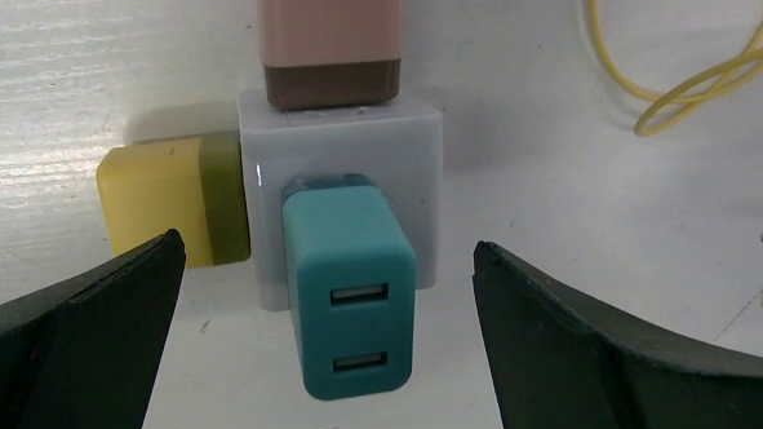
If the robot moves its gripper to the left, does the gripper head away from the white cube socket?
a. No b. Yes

b.

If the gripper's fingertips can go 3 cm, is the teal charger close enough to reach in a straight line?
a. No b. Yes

a.

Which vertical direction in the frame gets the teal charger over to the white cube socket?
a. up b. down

a.

